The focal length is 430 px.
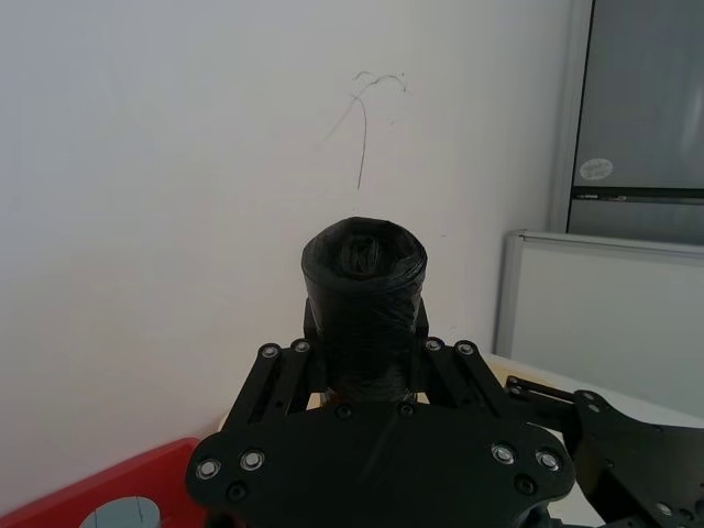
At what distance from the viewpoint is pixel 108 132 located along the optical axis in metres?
0.32

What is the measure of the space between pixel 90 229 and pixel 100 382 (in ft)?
0.40

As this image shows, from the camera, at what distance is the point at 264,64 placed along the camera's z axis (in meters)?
0.41

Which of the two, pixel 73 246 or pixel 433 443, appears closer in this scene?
pixel 433 443

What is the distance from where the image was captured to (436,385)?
0.16 meters

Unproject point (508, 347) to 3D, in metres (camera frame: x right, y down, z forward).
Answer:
(0.368, 0.190, 1.008)

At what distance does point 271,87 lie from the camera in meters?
0.42

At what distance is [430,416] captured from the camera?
0.13m

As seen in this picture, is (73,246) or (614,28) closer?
(73,246)

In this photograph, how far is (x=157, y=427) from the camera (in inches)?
15.32

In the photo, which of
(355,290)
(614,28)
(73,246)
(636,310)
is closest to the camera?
(355,290)

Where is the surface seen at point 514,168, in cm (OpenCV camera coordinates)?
(35.4, -21.0, 93.7)

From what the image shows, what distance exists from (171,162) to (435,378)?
29.9 centimetres

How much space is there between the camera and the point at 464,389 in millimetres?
151

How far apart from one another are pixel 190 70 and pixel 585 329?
0.89 m

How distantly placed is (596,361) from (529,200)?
1.306 feet

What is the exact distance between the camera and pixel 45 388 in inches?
12.40

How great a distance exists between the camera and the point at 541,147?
1.05 meters

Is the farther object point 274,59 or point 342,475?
point 274,59

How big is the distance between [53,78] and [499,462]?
345 mm

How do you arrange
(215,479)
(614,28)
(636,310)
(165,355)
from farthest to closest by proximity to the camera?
(614,28) → (636,310) → (165,355) → (215,479)

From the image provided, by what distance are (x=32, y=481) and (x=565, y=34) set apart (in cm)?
128.1

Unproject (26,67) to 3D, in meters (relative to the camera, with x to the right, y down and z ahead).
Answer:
(-0.208, -0.127, 0.276)
